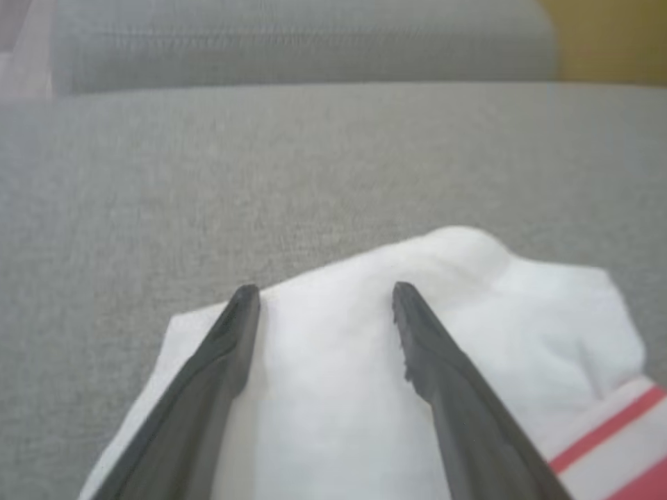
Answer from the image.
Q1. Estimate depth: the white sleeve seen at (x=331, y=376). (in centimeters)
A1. 9.4 centimeters

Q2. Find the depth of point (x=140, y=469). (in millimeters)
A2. 52 millimeters

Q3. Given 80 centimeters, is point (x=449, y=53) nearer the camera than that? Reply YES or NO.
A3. YES

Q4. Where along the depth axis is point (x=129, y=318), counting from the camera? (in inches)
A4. 3.9 inches

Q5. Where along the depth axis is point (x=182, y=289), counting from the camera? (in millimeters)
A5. 106 millimeters

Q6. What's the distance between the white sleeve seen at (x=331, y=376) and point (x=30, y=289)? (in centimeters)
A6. 9.7 centimeters

